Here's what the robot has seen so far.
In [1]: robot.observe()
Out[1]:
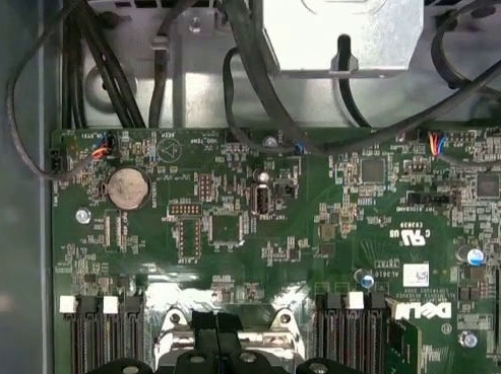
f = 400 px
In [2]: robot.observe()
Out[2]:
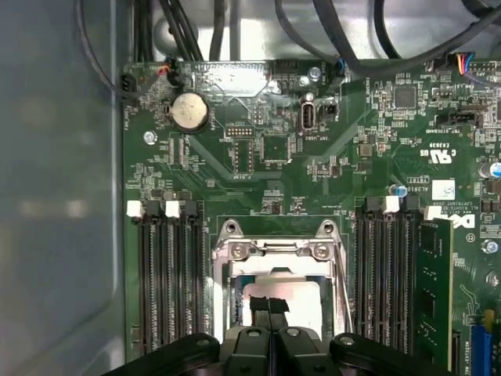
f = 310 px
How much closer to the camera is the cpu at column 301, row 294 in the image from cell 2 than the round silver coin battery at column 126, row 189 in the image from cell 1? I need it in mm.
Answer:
28 mm
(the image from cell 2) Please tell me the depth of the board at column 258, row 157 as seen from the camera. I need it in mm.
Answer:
180 mm
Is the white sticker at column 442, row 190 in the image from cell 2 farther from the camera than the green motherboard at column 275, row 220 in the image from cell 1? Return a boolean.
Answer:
false
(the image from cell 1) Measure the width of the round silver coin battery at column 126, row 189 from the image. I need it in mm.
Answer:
21 mm
